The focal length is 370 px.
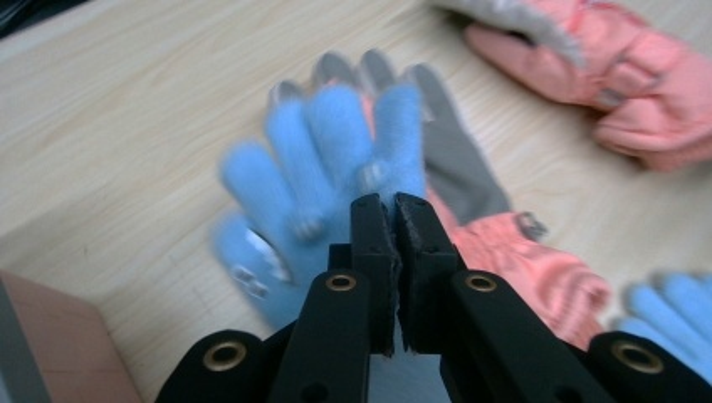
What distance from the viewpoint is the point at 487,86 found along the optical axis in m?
0.27

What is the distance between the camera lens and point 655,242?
22.0 centimetres

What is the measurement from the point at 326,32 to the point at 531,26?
148mm

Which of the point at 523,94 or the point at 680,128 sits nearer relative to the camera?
the point at 680,128

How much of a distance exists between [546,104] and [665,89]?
68 millimetres

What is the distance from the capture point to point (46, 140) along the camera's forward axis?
0.807 feet

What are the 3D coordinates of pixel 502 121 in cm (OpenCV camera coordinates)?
(10.3, -5.6, 25.4)

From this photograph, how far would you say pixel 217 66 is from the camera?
273 mm

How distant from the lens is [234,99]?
26.1 cm

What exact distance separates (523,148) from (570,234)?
6.3 centimetres

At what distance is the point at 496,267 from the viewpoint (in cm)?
16.6

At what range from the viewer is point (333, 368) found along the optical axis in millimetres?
51

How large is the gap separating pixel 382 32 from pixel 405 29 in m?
0.02

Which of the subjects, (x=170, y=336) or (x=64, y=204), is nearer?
(x=170, y=336)

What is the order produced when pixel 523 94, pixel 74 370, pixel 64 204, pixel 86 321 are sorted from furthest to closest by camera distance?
1. pixel 523 94
2. pixel 64 204
3. pixel 86 321
4. pixel 74 370

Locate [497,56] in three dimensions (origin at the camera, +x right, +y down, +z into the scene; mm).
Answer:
(100, -103, 256)

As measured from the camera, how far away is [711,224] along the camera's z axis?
22.5 centimetres
